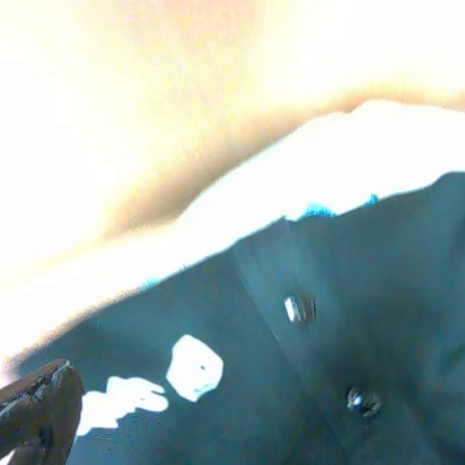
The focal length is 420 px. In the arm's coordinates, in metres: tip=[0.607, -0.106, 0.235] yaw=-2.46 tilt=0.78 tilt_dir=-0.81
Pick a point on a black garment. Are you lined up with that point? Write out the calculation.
Black garment: at (411, 269)
Where the gripper would land, going straight down: (290, 384)
Gap right in the image ≈ 0.049 m
Gap up in the image ≈ 0.044 m
Image right, in the arm's axes = (cos(yaw), sin(yaw)) = (cos(-2.46), sin(-2.46)) = (-0.777, -0.630)
Image up, in the arm's axes = (-sin(yaw), cos(yaw)) = (0.630, -0.777)
Move = gap right × image right + gap up × image up = 0.049 × (-0.777, -0.630) + 0.044 × (0.630, -0.777) = (-0.010, -0.065) m
Goal = tip + move = (0.607, -0.106) + (-0.010, -0.065) = (0.597, -0.171) m
Length of the move = √((-0.010)² + (-0.065)²) = 0.066 m
Lined up (within 0.02 m)? 0.066 ≥ 0.02, so no
